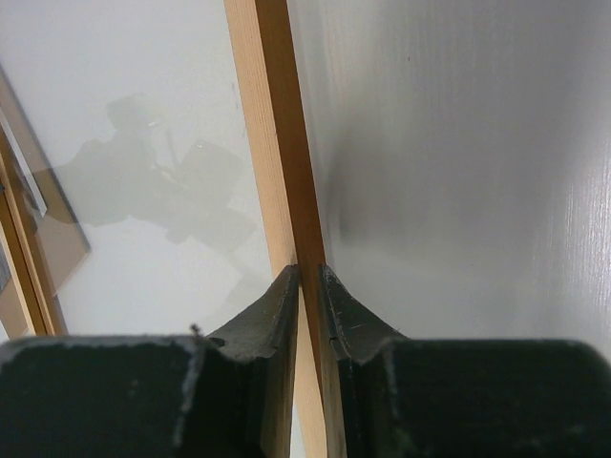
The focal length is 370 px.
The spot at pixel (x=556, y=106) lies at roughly 10.5 cm from the camera.
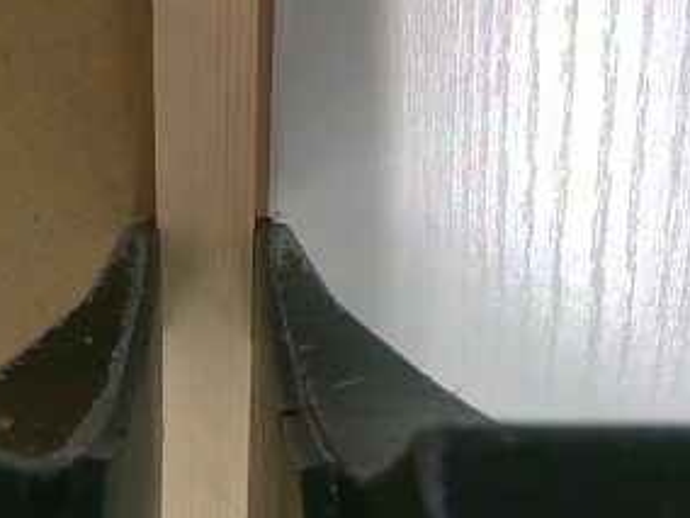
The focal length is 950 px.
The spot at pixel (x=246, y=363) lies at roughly 15.5 cm from the camera.
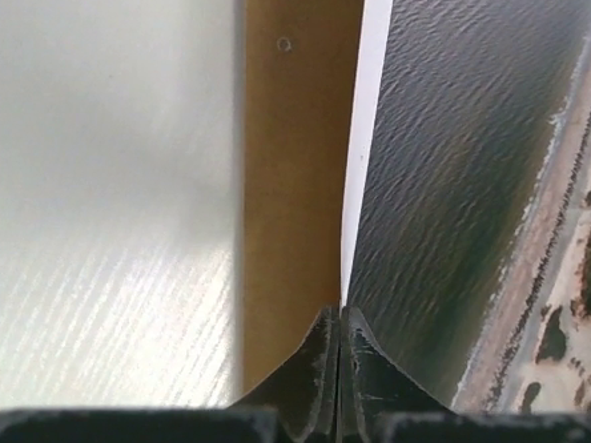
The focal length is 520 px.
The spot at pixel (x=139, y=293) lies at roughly 16.0 cm from the camera.
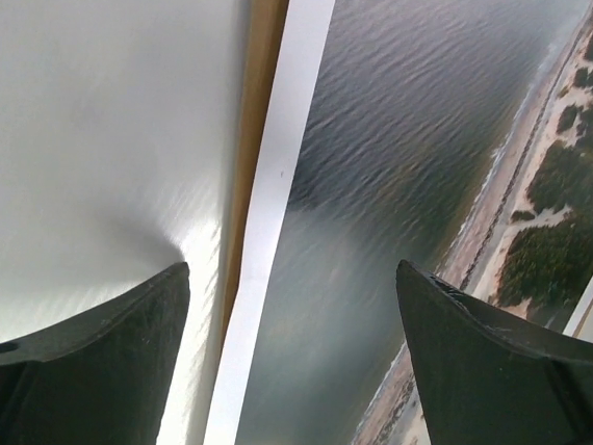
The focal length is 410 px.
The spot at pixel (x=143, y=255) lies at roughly 13.4 cm from the camera.
